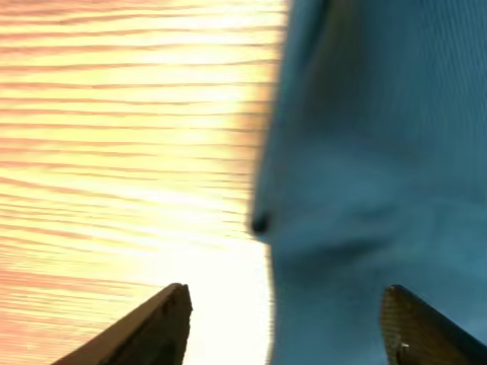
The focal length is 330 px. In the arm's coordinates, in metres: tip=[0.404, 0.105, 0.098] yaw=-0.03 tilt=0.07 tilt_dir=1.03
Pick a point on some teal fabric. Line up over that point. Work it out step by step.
Teal fabric: at (434, 189)
Spot straight below the gripper: (278, 177)
Offset right in the image ≈ 0.090 m
Offset up in the image ≈ -0.005 m
Image right, in the arm's axes = (cos(yaw), sin(yaw)) = (cos(-0.03), sin(-0.03)) = (1.000, -0.030)
Image up, in the arm's axes = (-sin(yaw), cos(yaw)) = (0.030, 1.000)
Move = offset right · image right + offset up · image up = 0.090 · (1.000, -0.030) + (-0.005) · (0.030, 1.000) = (0.090, -0.008) m
Target = tip + move = (0.404, 0.105) + (0.090, -0.008) = (0.494, 0.097) m
Distance to move = √(0.090² + (-0.008)²) = 0.090 m
Lined up to begin with (within 0.02 m)? 0.090 ≥ 0.02, so no
